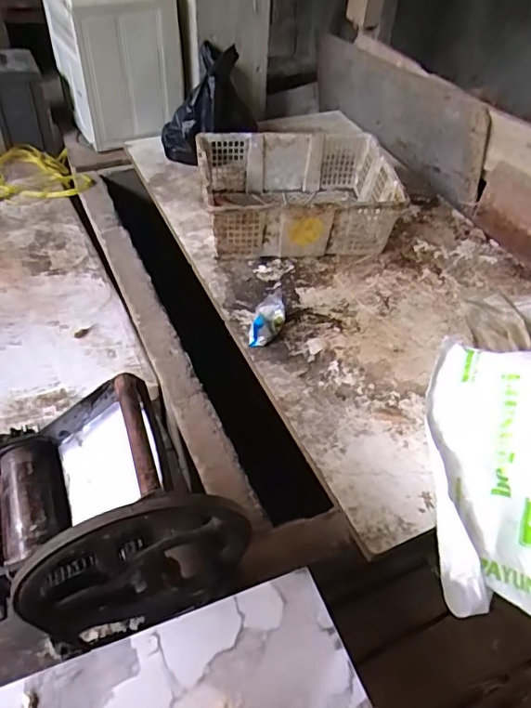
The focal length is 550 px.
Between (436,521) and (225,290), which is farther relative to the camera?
(225,290)

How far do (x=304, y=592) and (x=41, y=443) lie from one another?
14.65 inches

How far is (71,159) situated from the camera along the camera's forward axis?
1.72 m

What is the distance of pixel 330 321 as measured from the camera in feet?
3.96

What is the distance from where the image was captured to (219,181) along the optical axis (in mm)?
1510

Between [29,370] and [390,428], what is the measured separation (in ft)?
2.36

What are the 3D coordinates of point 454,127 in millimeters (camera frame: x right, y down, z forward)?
(507, -607, 1464)

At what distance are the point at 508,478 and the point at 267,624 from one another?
1.587ft

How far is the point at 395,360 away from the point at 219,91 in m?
0.88

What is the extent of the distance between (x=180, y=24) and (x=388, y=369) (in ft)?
3.46

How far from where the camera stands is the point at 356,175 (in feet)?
5.01

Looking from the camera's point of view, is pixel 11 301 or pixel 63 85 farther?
pixel 63 85

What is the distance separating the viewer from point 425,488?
927 millimetres

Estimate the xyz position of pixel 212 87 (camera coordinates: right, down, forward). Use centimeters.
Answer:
(-14.7, -73.1, 149.9)

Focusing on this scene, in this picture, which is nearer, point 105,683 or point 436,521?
point 105,683

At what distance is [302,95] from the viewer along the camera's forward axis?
2071 mm

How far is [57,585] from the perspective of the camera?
0.59m

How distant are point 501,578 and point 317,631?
347 millimetres

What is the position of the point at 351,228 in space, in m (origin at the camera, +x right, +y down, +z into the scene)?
(0.205, -0.300, 1.302)

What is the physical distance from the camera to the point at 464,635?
93.7 cm

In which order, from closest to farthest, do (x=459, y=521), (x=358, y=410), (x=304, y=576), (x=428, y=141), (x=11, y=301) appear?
(x=304, y=576) → (x=459, y=521) → (x=358, y=410) → (x=11, y=301) → (x=428, y=141)

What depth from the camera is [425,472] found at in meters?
0.95

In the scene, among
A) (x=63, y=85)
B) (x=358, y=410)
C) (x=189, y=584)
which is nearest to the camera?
(x=189, y=584)
